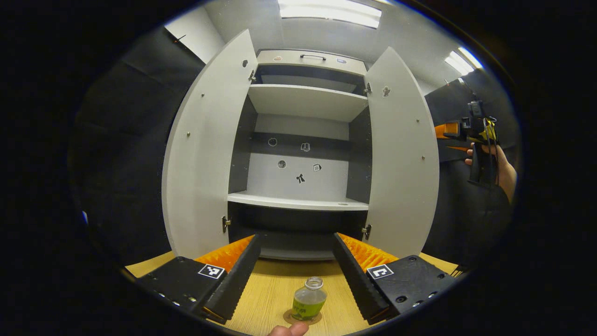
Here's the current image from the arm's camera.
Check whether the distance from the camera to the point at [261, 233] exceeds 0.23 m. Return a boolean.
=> True
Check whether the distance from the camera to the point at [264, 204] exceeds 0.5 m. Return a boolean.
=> False
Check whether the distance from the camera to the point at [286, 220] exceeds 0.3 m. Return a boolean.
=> True
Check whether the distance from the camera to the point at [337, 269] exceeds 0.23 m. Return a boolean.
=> True
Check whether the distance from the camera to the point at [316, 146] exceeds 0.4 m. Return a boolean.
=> True
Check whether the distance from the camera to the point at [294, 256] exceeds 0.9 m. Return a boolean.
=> False
